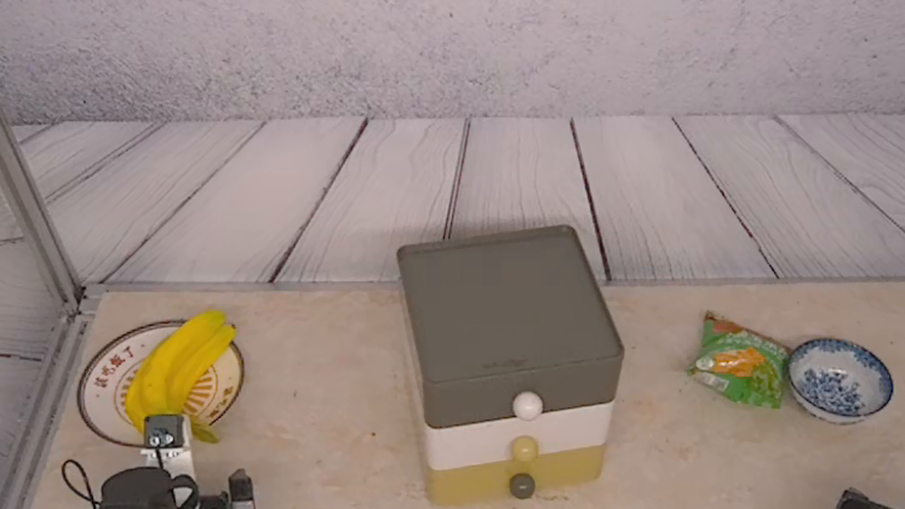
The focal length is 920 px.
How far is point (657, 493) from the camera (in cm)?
103.3
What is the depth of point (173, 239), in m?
1.218
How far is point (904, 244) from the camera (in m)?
1.229
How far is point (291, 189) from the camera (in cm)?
115.9
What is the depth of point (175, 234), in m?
1.209
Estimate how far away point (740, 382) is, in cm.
108.9
